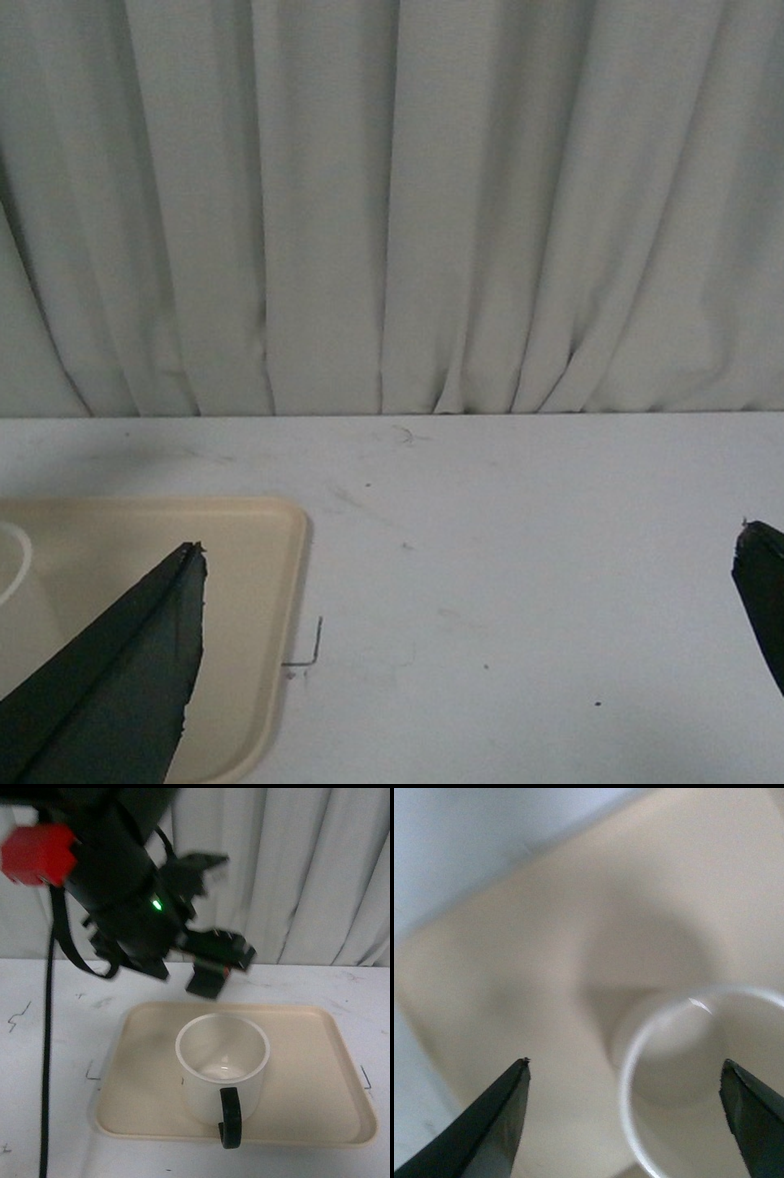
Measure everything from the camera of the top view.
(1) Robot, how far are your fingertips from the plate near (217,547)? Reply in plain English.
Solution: The distance from the fingertips to the plate near (217,547) is 39.7 cm.
